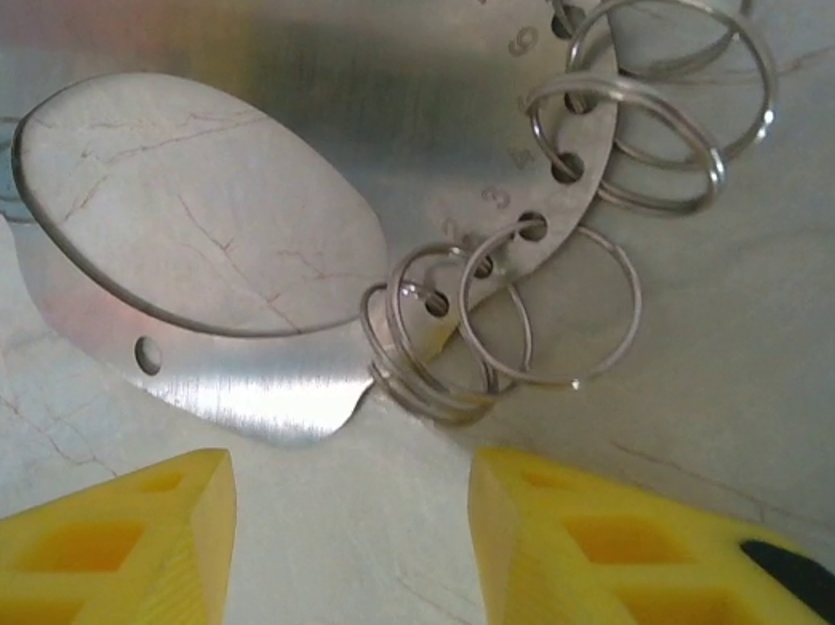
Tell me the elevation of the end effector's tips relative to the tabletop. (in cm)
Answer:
1.5 centimeters
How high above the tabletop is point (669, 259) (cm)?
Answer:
0.0 centimeters
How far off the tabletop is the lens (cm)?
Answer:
8.6 centimeters
